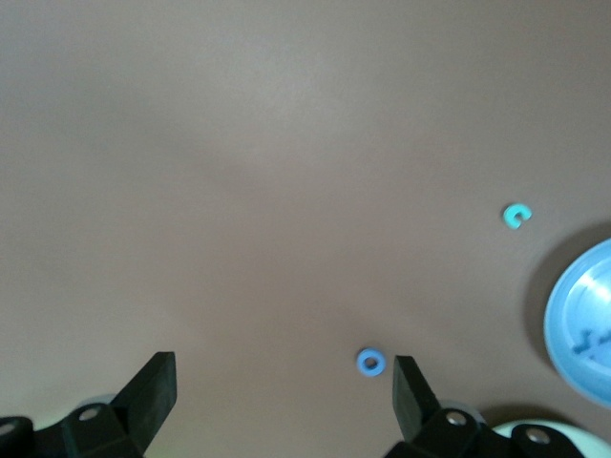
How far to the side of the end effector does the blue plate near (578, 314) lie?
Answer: 0.307 metres right.
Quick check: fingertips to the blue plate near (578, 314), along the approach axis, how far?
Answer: Something like 0.237 metres.
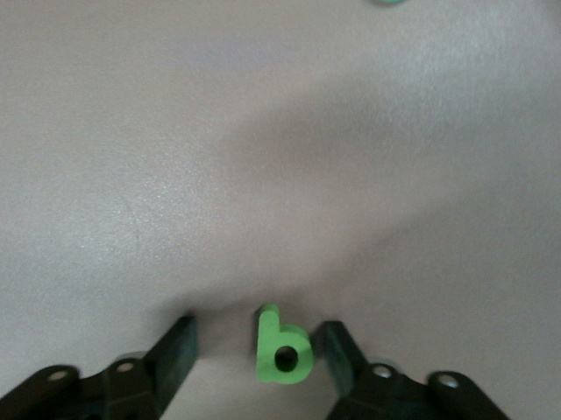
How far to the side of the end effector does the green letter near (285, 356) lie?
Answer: 0.011 metres right.
